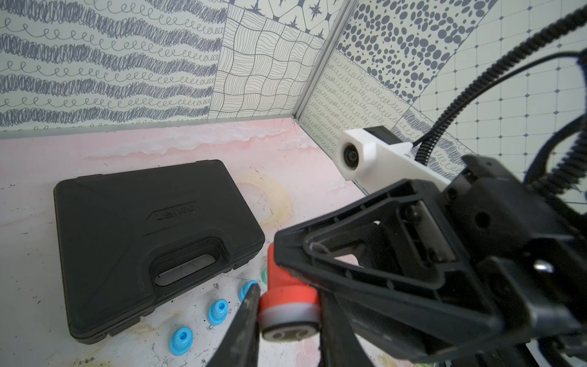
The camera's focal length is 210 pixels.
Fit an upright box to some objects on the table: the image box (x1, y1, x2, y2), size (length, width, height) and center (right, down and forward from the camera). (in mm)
- blue plastic cap: [170, 327, 194, 356]; [20, 20, 38]; [-135, 179, 249] mm
- black plastic tool case: [54, 160, 264, 344]; [219, 184, 66]; [-186, 68, 310] mm

